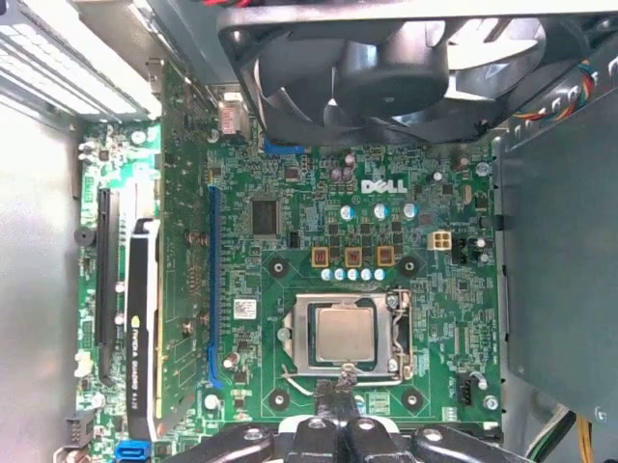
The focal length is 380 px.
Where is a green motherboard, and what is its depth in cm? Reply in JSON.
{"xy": [323, 231], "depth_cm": 22.3}
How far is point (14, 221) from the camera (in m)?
0.20
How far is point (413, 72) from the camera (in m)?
0.11
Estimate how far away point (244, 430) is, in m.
0.10
